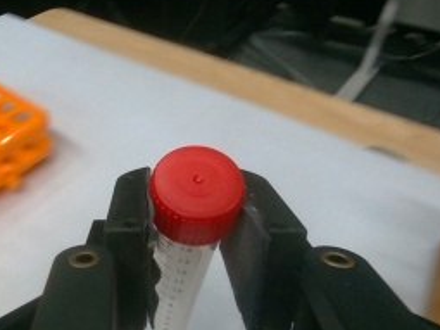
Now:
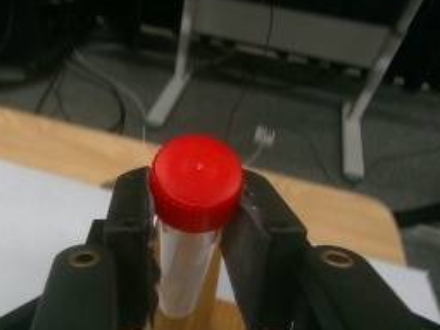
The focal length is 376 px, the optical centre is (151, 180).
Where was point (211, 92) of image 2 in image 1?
[400, 91]
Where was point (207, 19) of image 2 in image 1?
[418, 8]
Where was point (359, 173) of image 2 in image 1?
out of view
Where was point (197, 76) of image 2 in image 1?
[386, 72]
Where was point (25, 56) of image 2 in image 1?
[209, 35]
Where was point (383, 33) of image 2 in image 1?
out of view
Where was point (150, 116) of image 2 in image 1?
hidden
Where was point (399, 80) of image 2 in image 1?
out of view
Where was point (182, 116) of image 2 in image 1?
hidden
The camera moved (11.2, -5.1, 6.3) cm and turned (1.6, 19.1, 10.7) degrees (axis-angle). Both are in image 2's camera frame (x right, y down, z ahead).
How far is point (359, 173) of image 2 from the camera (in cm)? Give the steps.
Match in image 1: out of view, so can't triangulate
Estimated depth ≈ 129.8 cm
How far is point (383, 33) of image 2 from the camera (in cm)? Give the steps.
Match in image 1: out of view, so can't triangulate
Estimated depth ≈ 134.7 cm
